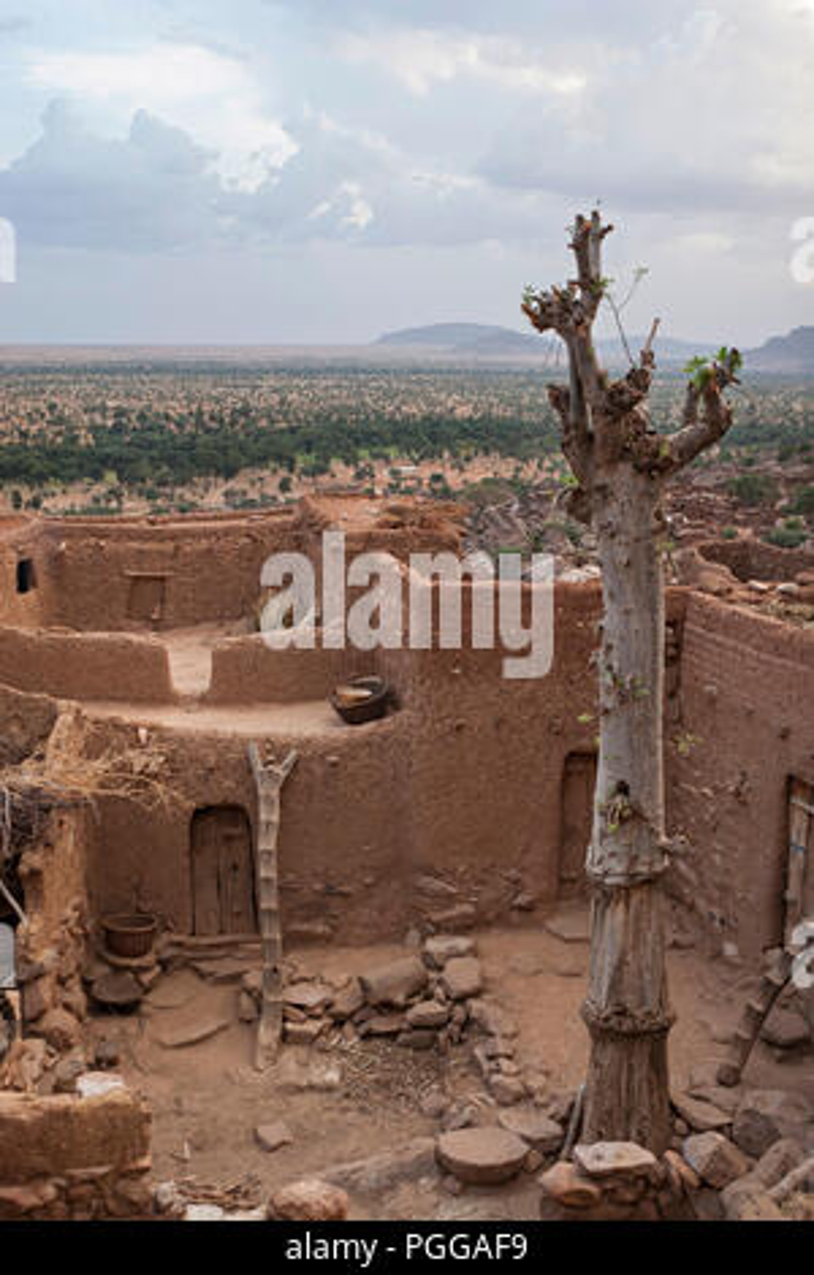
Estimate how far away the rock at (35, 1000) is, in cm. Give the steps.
Opposite edges: (35, 980), (35, 1022)
Actual size ≈ 37.3 cm
Size in pixels = 1022 - 980 = 42 px
Focal length ≈ 1280 px
Distance from the camera = focal length × actual size / size in pixels = 1280 × 37.3 / 42 = 1136.8 cm
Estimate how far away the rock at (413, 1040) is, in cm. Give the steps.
Opposite edges: (396, 1038), (435, 1042)
Actual size ≈ 36.0 cm
Size in pixels = √((435 - 396)² + (1042 - 1038)²) = 39 px
Distance from the camera = focal length × actual size / size in pixels = 1280 × 36.0 / 39 = 1181.5 cm
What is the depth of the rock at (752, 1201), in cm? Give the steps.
Opposite edges: (722, 1204), (778, 1204)
Actual size ≈ 35.1 cm
Size in pixels = 778 - 722 = 56 px
Distance from the camera = focal length × actual size / size in pixels = 1280 × 35.1 / 56 = 802.3 cm
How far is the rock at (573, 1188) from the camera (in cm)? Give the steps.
Opposite edges: (539, 1187), (599, 1187)
Actual size ≈ 36.2 cm
Size in pixels = 599 - 539 = 60 px
Distance from the camera = focal length × actual size / size in pixels = 1280 × 36.2 / 60 = 772.3 cm
